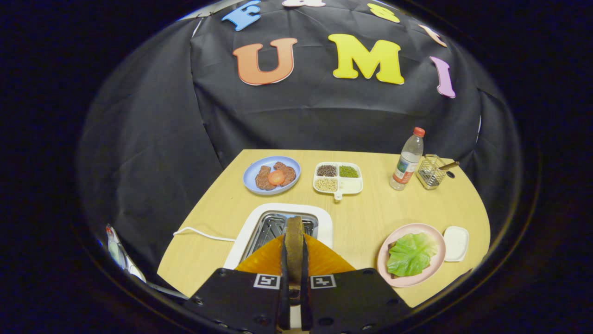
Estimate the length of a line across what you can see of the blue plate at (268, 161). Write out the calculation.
Actual size ≈ 20.7 cm
Edge pixels: (243, 182), (300, 168)
Size in pixels = sqrt((300 - 243)^2 + (182 - 168)^2) = 59 px
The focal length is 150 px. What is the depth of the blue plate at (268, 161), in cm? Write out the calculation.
Distance from the camera = focal length * actual size / size in pixels = 150 * 20.7 / 59 = 52.6 cm
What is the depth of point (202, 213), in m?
0.382
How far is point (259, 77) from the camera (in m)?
0.537
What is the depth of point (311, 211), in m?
0.202
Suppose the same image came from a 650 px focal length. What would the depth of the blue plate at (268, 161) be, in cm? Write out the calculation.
Distance from the camera = focal length * actual size / size in pixels = 650 * 20.7 / 59 = 228.1 cm
